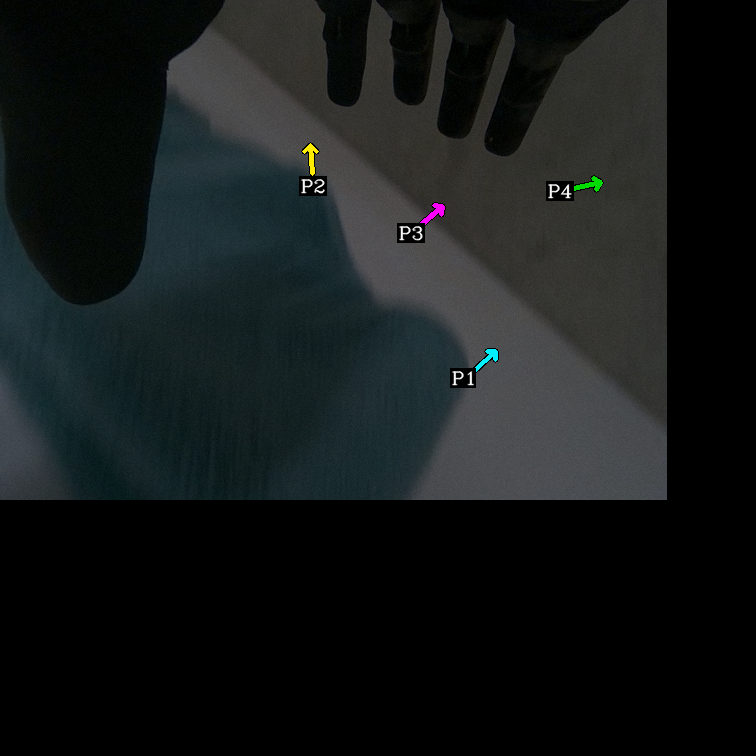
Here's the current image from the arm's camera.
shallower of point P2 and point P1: point P1
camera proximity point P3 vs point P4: point P4
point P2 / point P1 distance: 0.38 m
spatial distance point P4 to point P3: 0.21 m
